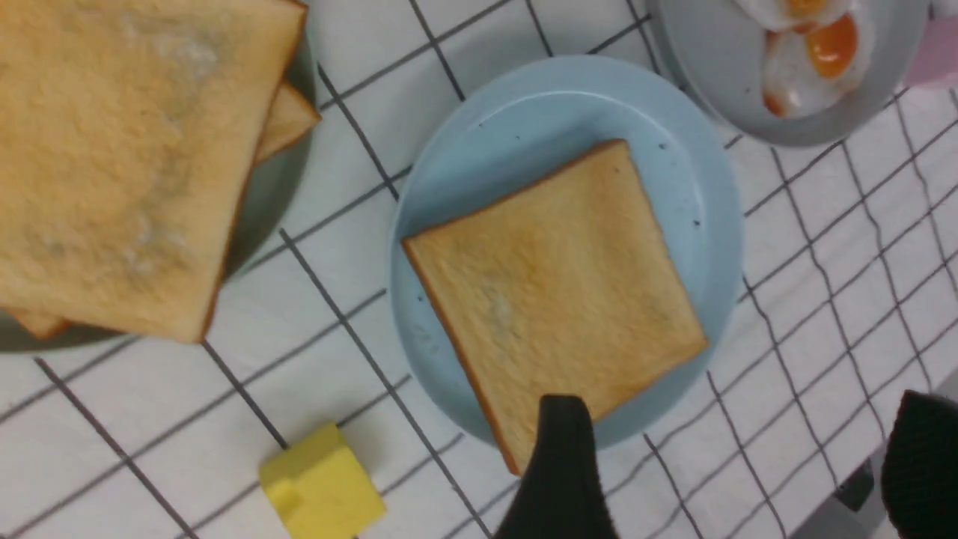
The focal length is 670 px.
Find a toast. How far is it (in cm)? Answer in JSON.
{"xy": [547, 274], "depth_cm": 29.2}
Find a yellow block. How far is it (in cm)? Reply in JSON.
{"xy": [314, 480], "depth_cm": 25.4}
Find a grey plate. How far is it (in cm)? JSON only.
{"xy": [709, 38], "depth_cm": 33.9}
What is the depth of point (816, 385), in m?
0.403
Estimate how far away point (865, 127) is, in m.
0.393
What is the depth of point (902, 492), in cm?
11.5
